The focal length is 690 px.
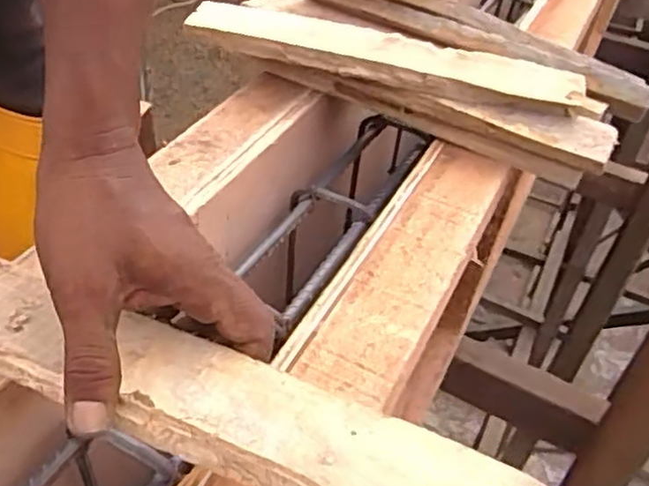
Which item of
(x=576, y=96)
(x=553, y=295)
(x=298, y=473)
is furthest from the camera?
(x=553, y=295)

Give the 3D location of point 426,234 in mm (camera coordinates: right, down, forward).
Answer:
(71, -7, 496)

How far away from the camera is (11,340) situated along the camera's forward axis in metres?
0.311

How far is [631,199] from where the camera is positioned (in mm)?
1280

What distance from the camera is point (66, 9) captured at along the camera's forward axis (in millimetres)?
290

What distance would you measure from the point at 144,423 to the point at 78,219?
0.299ft

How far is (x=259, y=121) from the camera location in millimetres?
577

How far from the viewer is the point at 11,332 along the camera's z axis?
1.036 ft

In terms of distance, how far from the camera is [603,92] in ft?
1.952

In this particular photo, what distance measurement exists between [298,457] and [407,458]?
45 millimetres

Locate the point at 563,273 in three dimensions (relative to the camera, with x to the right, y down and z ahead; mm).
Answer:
(751, 95, 2263)

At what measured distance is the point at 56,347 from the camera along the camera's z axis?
31.5 centimetres

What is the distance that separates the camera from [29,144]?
530 mm

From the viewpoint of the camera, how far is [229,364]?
321mm

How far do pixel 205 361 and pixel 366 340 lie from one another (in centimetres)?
12.5

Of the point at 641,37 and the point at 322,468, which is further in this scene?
the point at 641,37

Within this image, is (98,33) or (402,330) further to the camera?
(402,330)

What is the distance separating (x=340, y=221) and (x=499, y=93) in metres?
0.256

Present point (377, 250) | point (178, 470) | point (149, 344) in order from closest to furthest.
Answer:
point (149, 344), point (178, 470), point (377, 250)

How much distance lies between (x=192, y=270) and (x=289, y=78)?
36.4cm

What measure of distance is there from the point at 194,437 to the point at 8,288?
0.135 meters

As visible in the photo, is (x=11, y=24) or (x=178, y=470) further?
(x=11, y=24)

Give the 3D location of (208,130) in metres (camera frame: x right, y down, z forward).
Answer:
(-0.096, -0.093, 0.557)
